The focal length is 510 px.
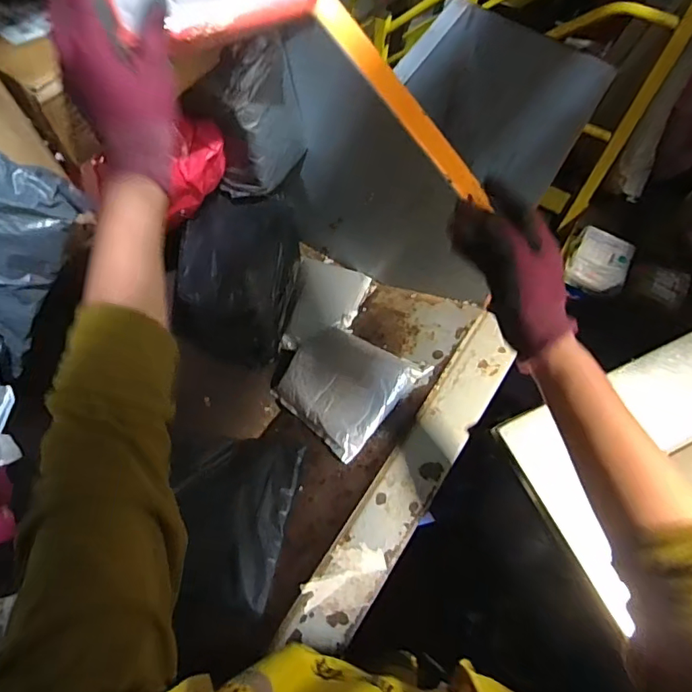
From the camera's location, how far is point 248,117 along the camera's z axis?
0.548 metres

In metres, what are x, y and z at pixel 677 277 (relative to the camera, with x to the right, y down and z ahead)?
(1.015, -0.208, 1.610)

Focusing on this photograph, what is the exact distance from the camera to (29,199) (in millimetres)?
358

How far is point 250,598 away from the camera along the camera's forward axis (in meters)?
0.528

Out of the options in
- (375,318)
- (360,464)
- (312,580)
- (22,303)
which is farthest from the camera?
(375,318)

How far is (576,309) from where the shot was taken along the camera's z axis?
1.758 metres

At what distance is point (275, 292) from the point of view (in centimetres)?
67.0

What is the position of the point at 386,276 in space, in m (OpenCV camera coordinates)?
(0.064, -0.110, 0.815)

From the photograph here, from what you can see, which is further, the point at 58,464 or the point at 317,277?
the point at 317,277

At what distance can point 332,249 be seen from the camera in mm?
836

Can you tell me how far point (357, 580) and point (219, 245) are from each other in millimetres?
421

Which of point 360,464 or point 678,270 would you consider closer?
point 360,464

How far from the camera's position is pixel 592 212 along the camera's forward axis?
72.23 inches

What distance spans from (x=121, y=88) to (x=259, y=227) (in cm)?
28.0

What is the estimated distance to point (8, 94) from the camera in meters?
0.407

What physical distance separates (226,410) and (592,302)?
4.704 feet

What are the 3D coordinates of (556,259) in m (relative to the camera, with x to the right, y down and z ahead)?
(0.176, -0.072, 0.437)

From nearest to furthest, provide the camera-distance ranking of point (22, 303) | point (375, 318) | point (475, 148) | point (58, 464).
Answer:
point (58, 464), point (22, 303), point (375, 318), point (475, 148)

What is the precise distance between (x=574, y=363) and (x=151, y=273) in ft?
1.142

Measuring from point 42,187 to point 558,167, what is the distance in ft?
4.531

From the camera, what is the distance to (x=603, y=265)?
1683 millimetres

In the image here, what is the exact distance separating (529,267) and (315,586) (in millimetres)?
392

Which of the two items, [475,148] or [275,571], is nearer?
[275,571]
